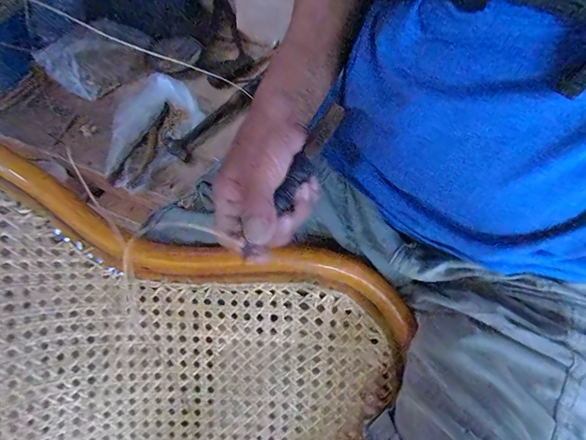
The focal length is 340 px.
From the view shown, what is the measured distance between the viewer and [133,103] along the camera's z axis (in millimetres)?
522

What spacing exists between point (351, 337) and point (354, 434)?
0.329 ft

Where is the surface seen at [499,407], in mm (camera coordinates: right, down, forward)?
(146, 133, 242)

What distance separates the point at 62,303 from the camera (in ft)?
1.08

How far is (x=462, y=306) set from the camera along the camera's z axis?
0.895 feet

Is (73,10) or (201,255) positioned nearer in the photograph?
(201,255)

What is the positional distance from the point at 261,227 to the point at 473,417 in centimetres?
20.4

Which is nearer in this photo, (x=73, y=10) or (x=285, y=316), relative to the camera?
(x=285, y=316)

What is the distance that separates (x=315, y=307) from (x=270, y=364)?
0.07 meters

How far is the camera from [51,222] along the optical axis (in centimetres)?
33.2

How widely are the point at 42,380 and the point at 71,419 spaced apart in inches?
1.90

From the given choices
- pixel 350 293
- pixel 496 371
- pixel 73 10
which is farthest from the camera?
pixel 73 10

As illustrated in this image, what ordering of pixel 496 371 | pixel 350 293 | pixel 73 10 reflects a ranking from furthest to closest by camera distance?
1. pixel 73 10
2. pixel 350 293
3. pixel 496 371

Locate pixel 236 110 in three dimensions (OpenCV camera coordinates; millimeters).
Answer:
(-91, -177, 549)

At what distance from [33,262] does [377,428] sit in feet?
1.15

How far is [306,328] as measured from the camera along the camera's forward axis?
330 millimetres

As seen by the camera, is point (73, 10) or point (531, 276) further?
point (73, 10)

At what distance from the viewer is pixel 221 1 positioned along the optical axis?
690mm

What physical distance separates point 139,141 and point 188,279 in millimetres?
282

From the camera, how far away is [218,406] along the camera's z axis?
0.34m

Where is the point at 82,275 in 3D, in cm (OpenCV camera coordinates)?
(-20.7, 5.5, 33.7)

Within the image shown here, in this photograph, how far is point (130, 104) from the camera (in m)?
0.52

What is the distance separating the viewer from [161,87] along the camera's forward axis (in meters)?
0.53
